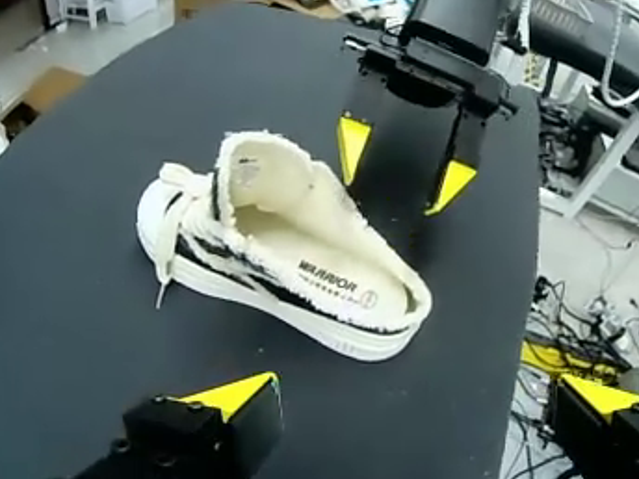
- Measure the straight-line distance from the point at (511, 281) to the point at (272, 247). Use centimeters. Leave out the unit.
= 23.2
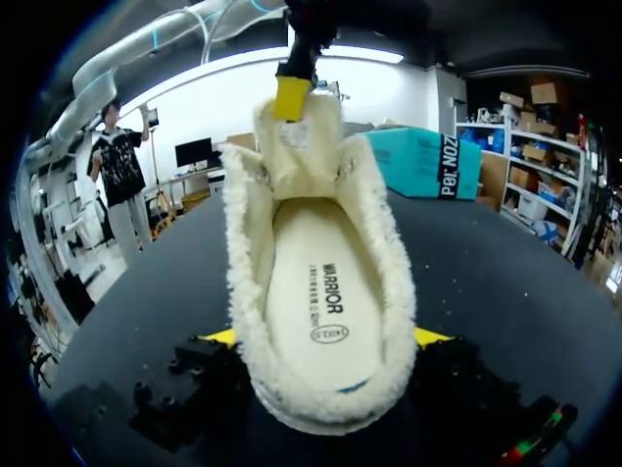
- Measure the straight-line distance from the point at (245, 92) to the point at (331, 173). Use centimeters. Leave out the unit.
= 344.7
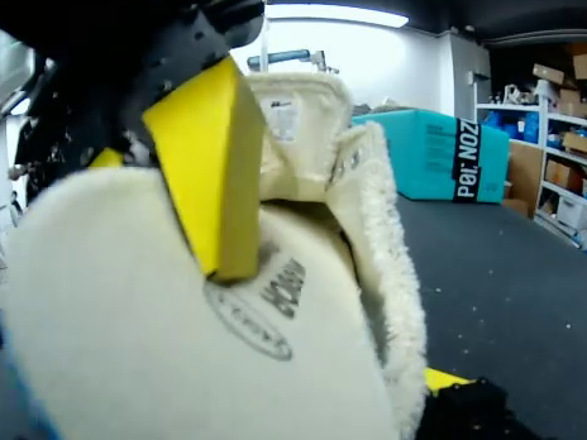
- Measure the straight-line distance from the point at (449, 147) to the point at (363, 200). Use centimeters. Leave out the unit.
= 35.8
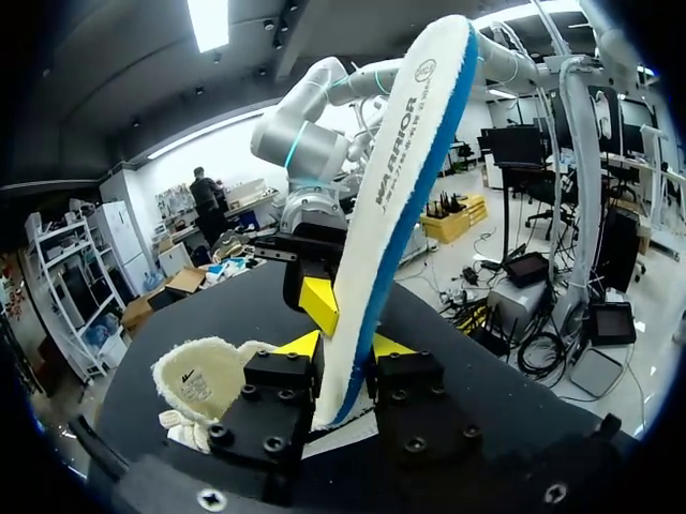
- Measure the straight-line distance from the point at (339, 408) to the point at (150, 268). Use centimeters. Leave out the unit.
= 466.8
